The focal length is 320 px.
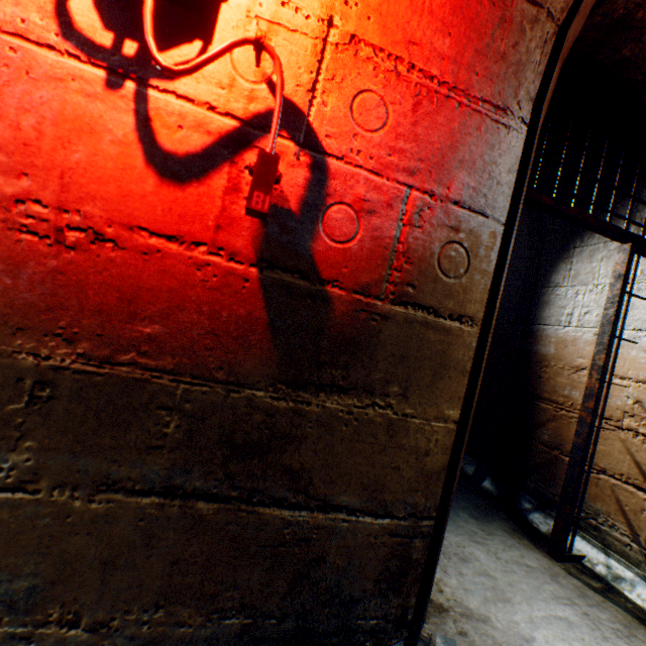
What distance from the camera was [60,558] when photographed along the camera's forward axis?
30.4 inches

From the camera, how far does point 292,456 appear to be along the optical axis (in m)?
0.90

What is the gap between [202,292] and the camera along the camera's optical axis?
82 centimetres

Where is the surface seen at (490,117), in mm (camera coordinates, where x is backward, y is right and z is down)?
(-1004, 519, -638)

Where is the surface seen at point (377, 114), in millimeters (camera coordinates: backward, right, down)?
(-912, 152, -588)

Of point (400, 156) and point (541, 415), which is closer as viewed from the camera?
point (400, 156)

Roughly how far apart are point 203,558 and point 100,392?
514mm

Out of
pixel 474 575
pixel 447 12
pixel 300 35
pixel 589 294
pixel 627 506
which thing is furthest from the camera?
pixel 589 294

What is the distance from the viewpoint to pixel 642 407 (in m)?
2.07

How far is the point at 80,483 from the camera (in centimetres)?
77

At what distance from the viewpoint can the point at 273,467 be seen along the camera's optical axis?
35.1 inches

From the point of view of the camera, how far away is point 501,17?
98 cm

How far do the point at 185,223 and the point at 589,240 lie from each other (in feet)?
10.2

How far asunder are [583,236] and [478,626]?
110 inches

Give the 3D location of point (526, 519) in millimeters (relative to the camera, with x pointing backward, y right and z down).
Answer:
(-2521, 1588, 1533)

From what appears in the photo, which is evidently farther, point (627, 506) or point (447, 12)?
point (627, 506)

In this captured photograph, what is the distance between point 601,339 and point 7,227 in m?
2.89

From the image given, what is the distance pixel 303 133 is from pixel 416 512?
1162mm

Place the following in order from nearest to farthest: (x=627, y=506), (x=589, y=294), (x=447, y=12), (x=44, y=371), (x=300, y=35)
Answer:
1. (x=44, y=371)
2. (x=300, y=35)
3. (x=447, y=12)
4. (x=627, y=506)
5. (x=589, y=294)

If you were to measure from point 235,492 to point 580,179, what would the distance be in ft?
8.26

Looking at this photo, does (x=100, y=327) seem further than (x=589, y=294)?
No

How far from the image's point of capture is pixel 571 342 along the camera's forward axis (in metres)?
2.59

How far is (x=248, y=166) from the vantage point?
0.78m
